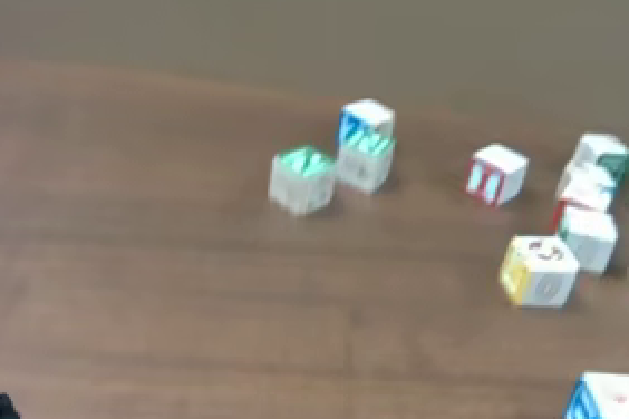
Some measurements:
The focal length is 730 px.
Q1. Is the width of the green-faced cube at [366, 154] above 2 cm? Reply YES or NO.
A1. YES

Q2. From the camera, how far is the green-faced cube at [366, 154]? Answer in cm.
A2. 48.9 cm

